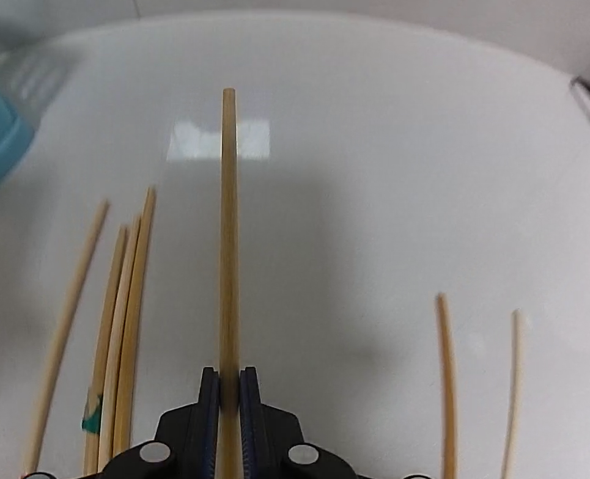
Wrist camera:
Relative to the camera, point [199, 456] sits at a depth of 74 millimeters.
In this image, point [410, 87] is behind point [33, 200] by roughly 68 millimeters.
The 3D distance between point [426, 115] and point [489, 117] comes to 65 millimeters.
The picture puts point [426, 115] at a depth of 258 millimeters.
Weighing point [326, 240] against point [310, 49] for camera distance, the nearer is point [326, 240].
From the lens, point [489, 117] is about 270 millimeters away.
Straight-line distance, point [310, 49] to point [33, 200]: 234 millimeters.
